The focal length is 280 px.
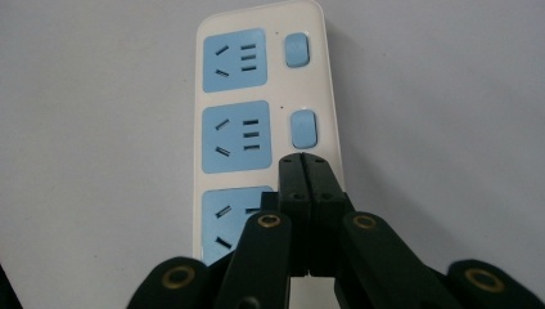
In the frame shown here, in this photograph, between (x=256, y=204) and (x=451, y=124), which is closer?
(x=256, y=204)

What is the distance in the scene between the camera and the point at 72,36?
21.0cm

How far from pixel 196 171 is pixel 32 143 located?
14.5 cm

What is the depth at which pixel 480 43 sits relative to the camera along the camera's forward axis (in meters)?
0.152

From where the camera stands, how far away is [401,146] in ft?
0.489

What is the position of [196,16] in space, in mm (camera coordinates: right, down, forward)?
(-53, -96, 193)

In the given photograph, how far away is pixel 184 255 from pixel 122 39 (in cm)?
15.8

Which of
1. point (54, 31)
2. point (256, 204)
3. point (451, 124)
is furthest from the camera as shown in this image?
point (54, 31)

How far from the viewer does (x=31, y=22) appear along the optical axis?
22.2 cm

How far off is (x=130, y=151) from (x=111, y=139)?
18 millimetres

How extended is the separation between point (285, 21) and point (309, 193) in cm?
10.5

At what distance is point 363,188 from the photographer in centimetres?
14.8

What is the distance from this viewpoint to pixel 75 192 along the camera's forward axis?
179 mm

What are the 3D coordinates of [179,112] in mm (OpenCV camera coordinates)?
(-59, -26, 178)

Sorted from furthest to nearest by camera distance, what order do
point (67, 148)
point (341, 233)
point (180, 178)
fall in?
point (67, 148) > point (180, 178) > point (341, 233)

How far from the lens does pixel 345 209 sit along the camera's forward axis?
7.4 centimetres

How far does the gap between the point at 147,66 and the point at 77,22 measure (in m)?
0.078

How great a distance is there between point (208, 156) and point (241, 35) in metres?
0.067

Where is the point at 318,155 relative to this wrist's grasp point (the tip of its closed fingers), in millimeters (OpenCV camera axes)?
(12, -6, 13)

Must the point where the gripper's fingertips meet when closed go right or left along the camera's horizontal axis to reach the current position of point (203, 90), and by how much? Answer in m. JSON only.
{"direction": "left", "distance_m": 0.044}

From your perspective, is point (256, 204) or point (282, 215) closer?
point (282, 215)

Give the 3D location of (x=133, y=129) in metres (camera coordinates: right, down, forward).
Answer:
(-0.091, -0.016, 0.181)

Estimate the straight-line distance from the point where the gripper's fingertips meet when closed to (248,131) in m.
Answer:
0.034

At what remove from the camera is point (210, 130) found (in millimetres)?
138

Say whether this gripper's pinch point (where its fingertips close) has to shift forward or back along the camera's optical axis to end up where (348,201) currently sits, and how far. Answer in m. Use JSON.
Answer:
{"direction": "back", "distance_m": 0.031}

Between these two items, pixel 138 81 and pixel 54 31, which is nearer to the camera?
pixel 138 81

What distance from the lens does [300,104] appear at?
0.436 feet
